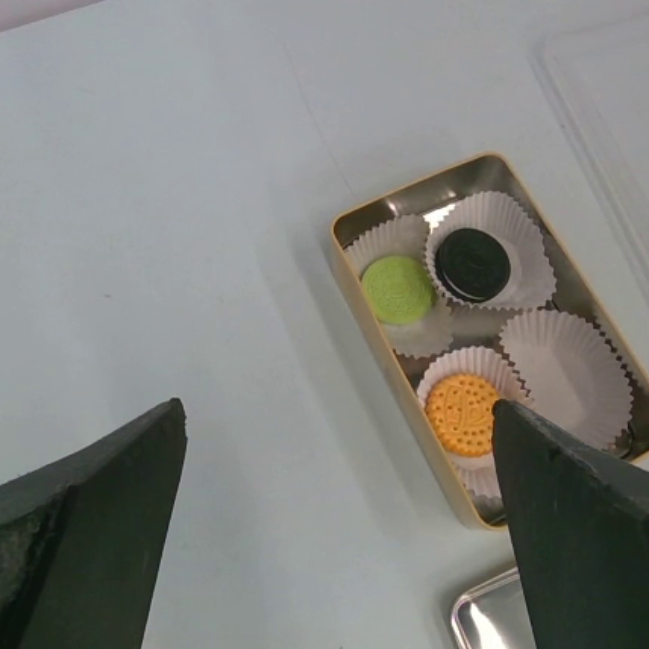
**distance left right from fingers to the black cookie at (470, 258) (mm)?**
right by 79 mm

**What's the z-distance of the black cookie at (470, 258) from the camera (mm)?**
356 mm

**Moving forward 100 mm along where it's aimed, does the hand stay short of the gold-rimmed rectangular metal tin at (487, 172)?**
yep

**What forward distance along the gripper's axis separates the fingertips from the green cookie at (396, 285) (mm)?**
178 mm

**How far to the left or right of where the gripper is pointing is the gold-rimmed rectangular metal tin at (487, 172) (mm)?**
right by 89 mm

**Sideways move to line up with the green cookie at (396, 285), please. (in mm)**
right by 35 mm

